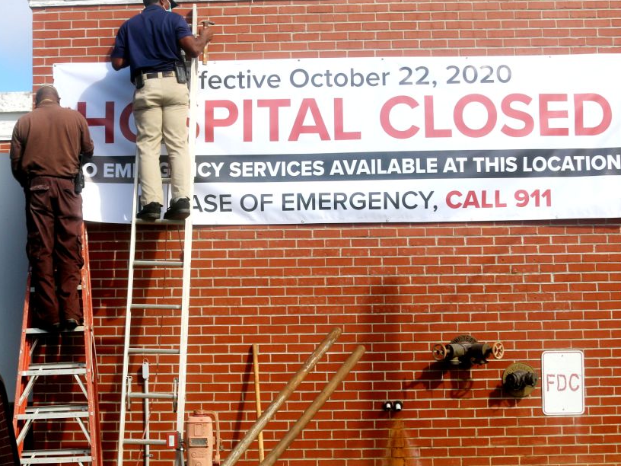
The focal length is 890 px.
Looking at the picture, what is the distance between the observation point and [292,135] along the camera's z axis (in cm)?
786

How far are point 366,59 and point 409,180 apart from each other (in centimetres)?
116

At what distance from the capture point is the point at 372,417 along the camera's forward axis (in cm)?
771

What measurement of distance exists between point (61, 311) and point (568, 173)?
450cm

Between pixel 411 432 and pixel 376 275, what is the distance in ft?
4.56

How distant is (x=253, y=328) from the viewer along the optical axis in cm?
775

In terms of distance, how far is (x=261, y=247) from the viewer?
781 cm

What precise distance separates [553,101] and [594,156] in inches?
23.7

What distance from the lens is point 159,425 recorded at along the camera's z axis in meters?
7.66

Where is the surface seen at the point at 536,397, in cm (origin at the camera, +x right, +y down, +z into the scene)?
(196, 143, 778)

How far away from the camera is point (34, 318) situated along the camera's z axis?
287 inches

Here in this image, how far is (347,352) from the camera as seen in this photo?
767cm

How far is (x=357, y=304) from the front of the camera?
25.5 ft

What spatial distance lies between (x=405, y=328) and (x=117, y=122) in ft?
10.2

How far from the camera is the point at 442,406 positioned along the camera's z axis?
7.74 metres

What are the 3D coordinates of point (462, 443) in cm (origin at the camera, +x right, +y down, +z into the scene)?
(131, 182, 773)

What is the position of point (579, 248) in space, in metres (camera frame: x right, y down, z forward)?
(2.37, 0.14, 7.91)

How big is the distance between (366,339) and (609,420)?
7.31ft
